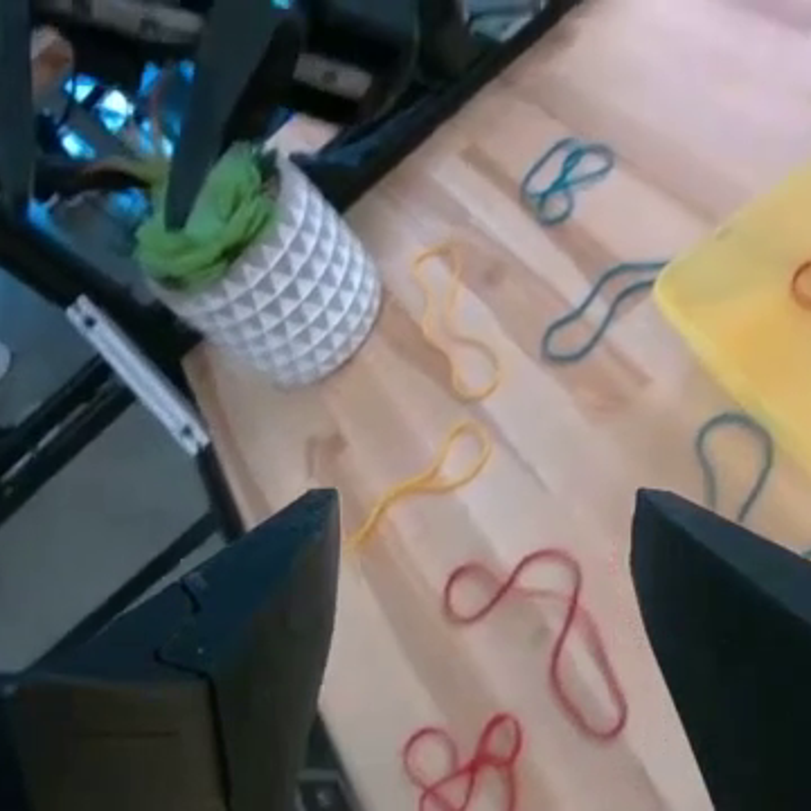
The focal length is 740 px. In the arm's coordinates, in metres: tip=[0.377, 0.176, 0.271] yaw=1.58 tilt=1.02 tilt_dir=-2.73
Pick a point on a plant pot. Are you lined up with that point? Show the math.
Plant pot: pixel (278, 271)
Going straight down, the gripper lands at: (799, 733)
Error right in the image: about -0.231 m
Error up in the image: about 0.279 m
Image right, in the arm's axes = (cos(yaw), sin(yaw)) = (cos(1.58), sin(1.58)) = (-0.009, 1.000)
Image up, in the arm's axes = (-sin(yaw), cos(yaw)) = (-1.000, -0.009)
Move = error right * image right + error up * image up = -0.231 * (-0.009, 1.000) + 0.279 * (-1.000, -0.009) = (-0.277, -0.234) m
New position = tip + move = (0.377, 0.176) + (-0.277, -0.234) = (0.100, -0.058) m
Distance to move = sqrt((-0.277)^2 + (-0.234)^2) = 0.363 m
Lined up (within 0.02 m)? 0.363 >= 0.02, so no
